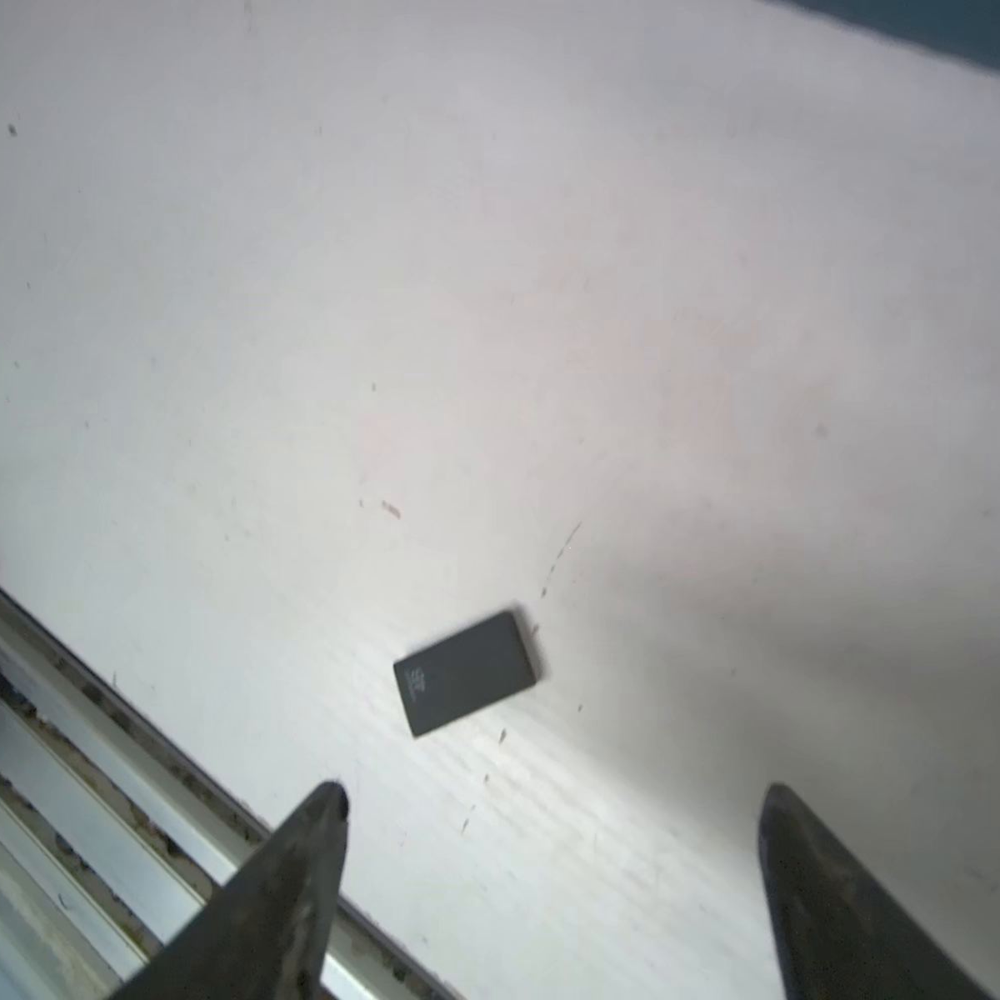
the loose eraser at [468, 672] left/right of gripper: left
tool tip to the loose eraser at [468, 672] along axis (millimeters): 81
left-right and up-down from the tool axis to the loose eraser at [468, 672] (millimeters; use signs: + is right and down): (-26, 45)
